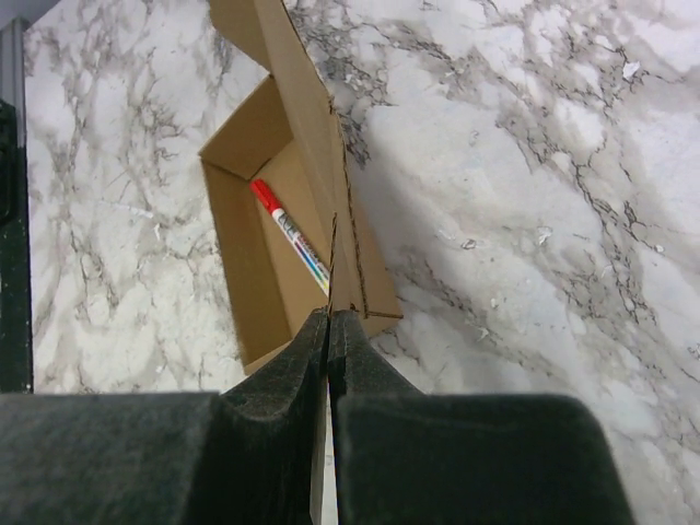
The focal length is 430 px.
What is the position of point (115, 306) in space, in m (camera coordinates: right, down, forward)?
(-0.219, 0.039, 0.395)

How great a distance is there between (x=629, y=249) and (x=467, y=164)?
0.371 ft

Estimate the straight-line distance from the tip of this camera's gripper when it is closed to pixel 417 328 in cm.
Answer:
13.9

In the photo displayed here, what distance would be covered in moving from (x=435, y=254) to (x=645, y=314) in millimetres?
123

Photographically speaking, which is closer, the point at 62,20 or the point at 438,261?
the point at 438,261

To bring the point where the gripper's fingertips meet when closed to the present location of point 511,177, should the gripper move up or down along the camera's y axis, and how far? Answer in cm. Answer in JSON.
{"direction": "up", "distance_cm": 7.5}

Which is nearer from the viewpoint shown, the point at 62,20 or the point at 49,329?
the point at 49,329

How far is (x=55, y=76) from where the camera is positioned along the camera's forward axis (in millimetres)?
572

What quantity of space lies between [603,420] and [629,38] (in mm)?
241

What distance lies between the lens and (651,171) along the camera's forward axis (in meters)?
0.250

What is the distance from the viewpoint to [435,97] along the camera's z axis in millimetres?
323

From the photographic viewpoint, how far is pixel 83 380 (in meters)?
0.384

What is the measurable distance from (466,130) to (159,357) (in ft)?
0.988

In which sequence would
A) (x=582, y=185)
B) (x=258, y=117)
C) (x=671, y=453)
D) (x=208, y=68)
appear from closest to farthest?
(x=671, y=453) < (x=582, y=185) < (x=258, y=117) < (x=208, y=68)

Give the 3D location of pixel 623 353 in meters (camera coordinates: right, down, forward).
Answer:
(0.146, 0.048, 0.229)

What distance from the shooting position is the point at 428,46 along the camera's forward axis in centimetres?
34.0

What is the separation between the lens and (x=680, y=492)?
0.204m

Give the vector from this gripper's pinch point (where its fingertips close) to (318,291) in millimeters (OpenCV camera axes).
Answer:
(-17, 1, 160)

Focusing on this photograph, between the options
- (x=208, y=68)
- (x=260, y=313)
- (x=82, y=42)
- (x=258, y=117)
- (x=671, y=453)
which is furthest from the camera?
(x=82, y=42)

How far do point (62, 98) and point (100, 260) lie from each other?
0.271m

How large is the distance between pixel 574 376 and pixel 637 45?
0.709 feet

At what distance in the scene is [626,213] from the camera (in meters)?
0.249

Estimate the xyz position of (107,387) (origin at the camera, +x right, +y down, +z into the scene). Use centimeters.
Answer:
(-21.2, 10.7, 37.0)

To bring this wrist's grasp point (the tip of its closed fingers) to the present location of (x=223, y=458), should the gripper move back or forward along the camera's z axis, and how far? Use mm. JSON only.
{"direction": "back", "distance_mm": 116}

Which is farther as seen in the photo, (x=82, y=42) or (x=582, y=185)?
(x=82, y=42)

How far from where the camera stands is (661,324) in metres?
0.227

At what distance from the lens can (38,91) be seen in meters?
0.577
